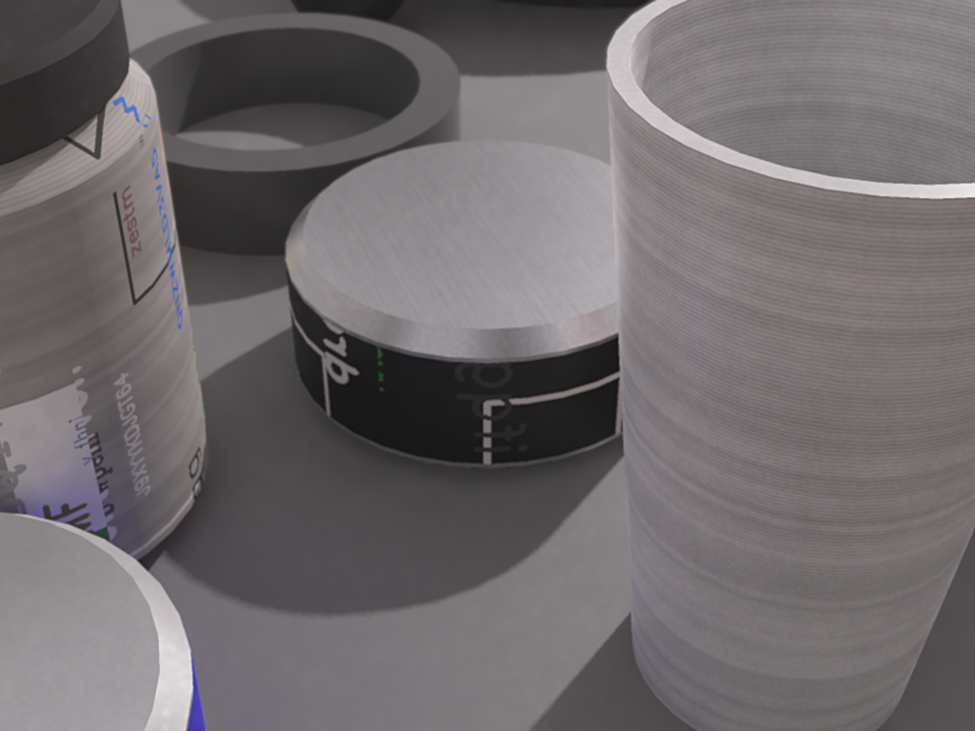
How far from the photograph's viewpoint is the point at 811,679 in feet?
0.69

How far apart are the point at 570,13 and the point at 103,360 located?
11.36 inches

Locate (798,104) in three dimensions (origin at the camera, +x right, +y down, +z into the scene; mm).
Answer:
(48, -40, 215)

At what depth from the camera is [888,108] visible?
21.3cm

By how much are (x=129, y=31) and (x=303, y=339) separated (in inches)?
8.63

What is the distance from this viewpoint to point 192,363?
0.854ft

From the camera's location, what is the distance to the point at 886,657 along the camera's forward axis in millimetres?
213

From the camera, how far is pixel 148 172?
22.7cm

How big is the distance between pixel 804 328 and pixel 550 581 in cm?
10.4

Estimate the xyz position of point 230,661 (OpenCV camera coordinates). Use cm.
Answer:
(-4.5, 5.2, 24.2)

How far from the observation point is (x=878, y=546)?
0.19 metres

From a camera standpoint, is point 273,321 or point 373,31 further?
point 373,31

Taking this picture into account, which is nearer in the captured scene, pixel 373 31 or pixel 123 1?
pixel 373 31

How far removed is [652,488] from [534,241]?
3.71 inches

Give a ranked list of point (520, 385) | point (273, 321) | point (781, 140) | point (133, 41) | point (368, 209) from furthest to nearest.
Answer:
point (133, 41)
point (273, 321)
point (368, 209)
point (520, 385)
point (781, 140)

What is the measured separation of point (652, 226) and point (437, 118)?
0.19 metres

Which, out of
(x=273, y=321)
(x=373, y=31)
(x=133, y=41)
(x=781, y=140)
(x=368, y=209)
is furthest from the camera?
(x=133, y=41)

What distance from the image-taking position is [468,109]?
1.362ft

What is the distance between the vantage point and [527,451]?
276mm

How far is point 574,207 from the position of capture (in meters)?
0.30

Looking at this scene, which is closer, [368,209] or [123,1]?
[368,209]

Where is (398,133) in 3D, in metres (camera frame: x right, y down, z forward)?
(-0.022, -0.059, 0.350)

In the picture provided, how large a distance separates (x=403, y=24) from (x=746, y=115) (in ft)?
0.89
